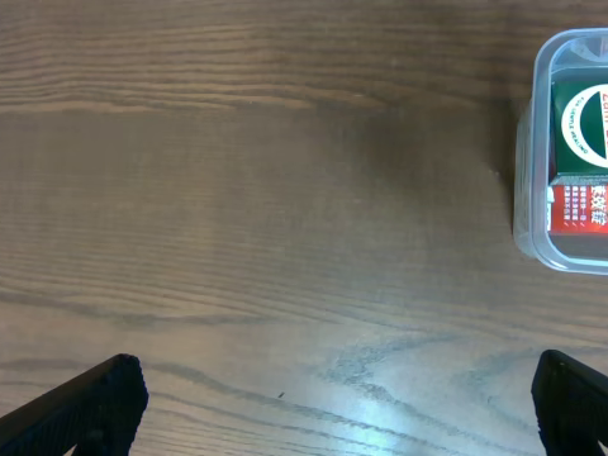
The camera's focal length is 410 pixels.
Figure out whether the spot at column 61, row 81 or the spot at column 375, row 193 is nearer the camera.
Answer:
Of the spot at column 61, row 81 and the spot at column 375, row 193, the one nearer the lens is the spot at column 375, row 193.
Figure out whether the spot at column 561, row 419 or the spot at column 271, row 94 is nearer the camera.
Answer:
Of the spot at column 561, row 419 and the spot at column 271, row 94, the one nearer the lens is the spot at column 561, row 419.
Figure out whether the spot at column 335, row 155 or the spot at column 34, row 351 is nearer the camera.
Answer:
Of the spot at column 335, row 155 and the spot at column 34, row 351, the one nearer the lens is the spot at column 335, row 155.
